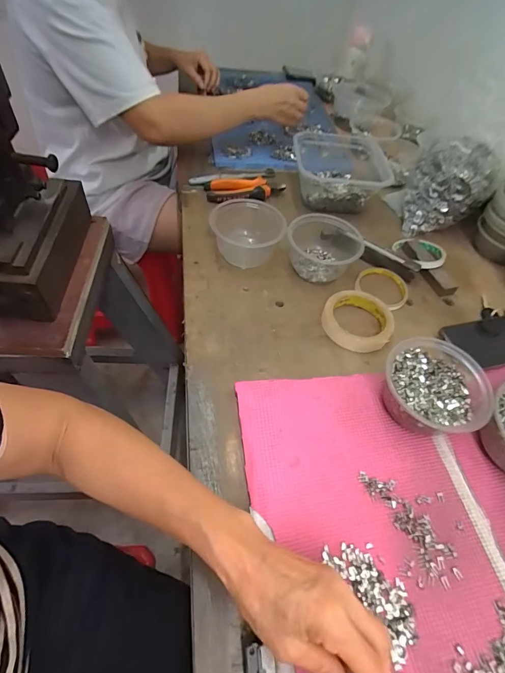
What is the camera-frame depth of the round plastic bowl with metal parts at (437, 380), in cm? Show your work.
Opposite edges: (382, 391), (493, 391)
Real size across the view ≈ 13.0 cm
Size in the image = 493 - 382 = 111 px
Focal length ≈ 360 px
Distance = focal length * real size / size in the image = 360 * 13.0 / 111 = 42.2 cm
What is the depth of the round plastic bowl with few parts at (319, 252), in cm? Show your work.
Opposite edges: (288, 248), (364, 248)
Real size across the view ≈ 12.2 cm
Size in the image = 364 - 288 = 76 px
Distance = focal length * real size / size in the image = 360 * 12.2 / 76 = 57.8 cm
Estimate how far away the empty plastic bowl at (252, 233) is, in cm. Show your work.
Opposite edges: (208, 224), (286, 224)
Real size across the view ≈ 12.4 cm
Size in the image = 286 - 208 = 78 px
Distance = focal length * real size / size in the image = 360 * 12.4 / 78 = 57.2 cm
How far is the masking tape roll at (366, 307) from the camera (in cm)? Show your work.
Opposite edges: (321, 322), (394, 322)
Real size across the view ≈ 10.5 cm
Size in the image = 394 - 321 = 73 px
Distance = focal length * real size / size in the image = 360 * 10.5 / 73 = 51.8 cm
